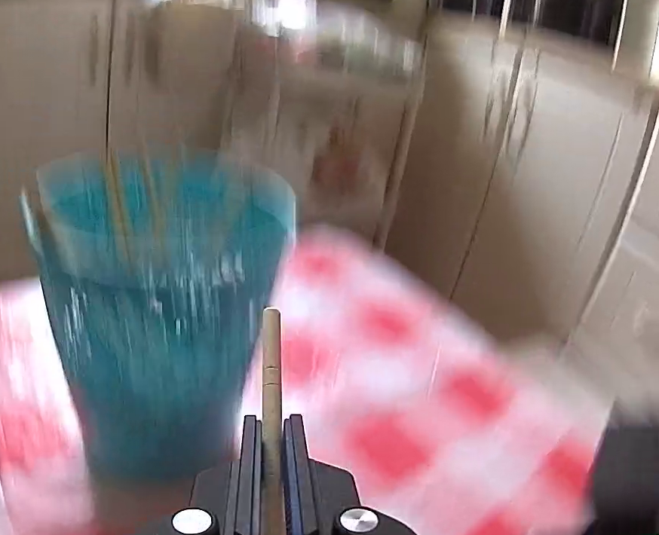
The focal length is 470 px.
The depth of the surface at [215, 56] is 0.804 m.
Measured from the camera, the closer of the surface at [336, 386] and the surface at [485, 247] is the surface at [336, 386].
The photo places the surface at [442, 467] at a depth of 0.303 m.
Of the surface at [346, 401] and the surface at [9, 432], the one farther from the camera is the surface at [346, 401].
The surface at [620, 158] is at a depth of 0.695 m.
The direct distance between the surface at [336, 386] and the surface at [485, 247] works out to 0.749 m.
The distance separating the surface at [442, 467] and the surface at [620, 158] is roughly 0.680 m.
